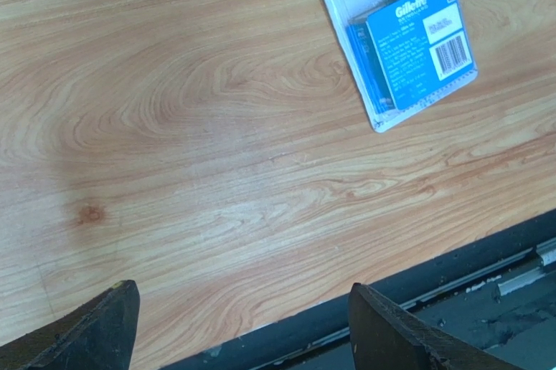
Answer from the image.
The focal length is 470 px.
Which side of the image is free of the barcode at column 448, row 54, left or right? left
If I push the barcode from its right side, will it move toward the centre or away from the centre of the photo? toward the centre
